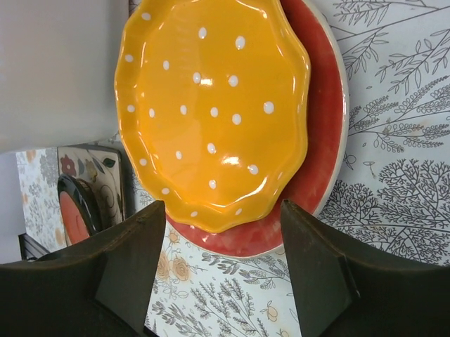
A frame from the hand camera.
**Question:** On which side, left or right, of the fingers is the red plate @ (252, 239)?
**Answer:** right

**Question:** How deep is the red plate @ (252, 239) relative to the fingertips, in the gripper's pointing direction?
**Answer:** approx. 15 millimetres

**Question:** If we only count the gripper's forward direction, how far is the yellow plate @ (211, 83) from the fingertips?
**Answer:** approx. 102 millimetres

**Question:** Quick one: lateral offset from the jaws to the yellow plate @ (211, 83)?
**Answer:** 9 millimetres left

